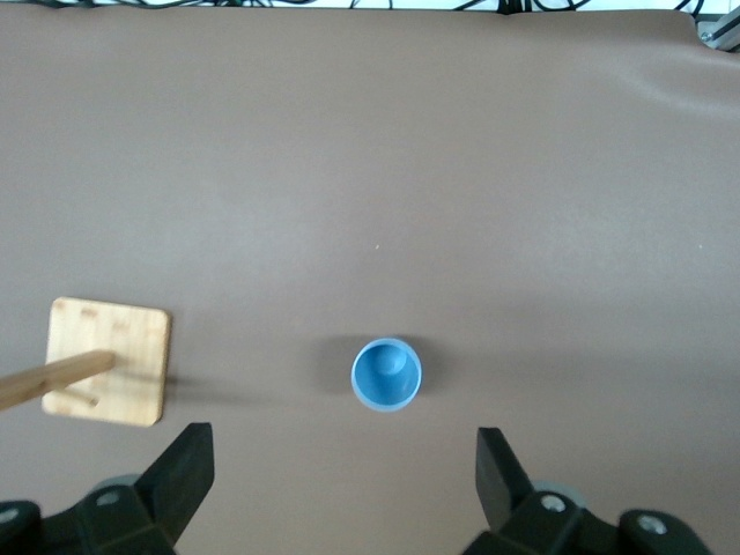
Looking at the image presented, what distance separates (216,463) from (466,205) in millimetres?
493

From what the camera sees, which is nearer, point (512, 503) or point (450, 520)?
point (512, 503)

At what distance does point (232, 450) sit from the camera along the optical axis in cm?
61.8

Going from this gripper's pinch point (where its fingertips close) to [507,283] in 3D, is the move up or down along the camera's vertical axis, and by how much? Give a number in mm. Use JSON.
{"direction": "up", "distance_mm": 60}

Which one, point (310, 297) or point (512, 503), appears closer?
point (512, 503)

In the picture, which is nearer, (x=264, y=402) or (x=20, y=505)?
(x=20, y=505)

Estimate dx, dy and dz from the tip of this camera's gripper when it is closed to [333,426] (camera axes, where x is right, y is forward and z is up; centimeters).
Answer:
(-4.5, 45.0, -13.5)

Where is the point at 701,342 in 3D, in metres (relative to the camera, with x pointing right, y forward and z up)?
(0.443, 0.600, -0.081)

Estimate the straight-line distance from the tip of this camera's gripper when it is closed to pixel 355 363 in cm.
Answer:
40.1

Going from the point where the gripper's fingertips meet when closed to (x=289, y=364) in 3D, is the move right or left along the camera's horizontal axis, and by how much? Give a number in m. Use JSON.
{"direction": "left", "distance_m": 0.105}

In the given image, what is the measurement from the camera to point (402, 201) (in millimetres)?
603

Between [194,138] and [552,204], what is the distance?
0.491 m

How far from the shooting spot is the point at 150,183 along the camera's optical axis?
0.609m

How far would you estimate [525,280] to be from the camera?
1.977 ft

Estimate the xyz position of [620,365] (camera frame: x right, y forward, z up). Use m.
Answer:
(0.334, 0.603, -0.113)

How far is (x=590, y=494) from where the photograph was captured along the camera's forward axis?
1.994 ft

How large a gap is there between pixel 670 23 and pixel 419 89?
341 mm

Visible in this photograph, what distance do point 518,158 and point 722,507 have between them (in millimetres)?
546

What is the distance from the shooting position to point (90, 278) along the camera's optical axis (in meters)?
0.615

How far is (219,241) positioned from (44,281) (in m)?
0.253

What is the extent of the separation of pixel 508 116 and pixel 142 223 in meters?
0.516

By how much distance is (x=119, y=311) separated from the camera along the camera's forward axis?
607mm

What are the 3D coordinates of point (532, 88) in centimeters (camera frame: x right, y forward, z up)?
(21.2, 59.5, 25.9)

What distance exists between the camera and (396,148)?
60.1 cm

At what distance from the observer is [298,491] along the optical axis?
61.8 centimetres
